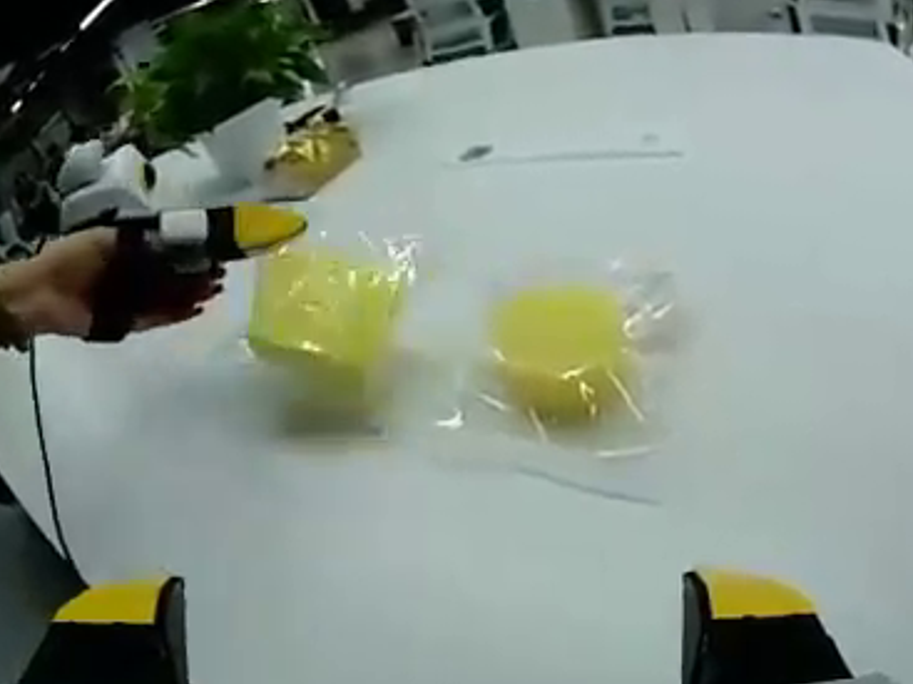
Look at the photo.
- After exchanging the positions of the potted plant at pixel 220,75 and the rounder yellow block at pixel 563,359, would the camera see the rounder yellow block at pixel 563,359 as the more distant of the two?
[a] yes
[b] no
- [a] yes
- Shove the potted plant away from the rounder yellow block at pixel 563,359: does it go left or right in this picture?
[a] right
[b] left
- [b] left
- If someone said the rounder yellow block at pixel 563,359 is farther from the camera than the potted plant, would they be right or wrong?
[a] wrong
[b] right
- [a] wrong
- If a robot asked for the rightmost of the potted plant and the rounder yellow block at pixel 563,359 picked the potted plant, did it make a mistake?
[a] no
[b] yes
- [b] yes
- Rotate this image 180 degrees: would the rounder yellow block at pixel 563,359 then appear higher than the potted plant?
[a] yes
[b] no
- [a] yes
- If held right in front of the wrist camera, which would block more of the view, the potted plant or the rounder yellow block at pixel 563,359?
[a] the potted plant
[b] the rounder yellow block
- [a] the potted plant
